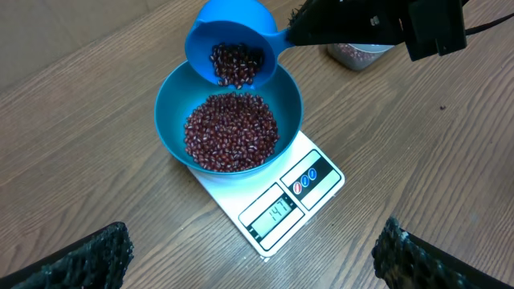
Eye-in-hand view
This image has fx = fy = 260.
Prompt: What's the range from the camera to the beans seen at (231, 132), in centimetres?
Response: approximately 33.0 cm

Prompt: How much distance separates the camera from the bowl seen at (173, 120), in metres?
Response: approximately 0.323 m

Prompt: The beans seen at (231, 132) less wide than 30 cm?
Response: yes

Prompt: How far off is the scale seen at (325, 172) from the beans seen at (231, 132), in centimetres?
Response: approximately 13.7 cm

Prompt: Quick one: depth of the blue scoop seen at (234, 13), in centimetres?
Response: approximately 20.7 cm

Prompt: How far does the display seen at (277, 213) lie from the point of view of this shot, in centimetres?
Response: approximately 32.8 cm

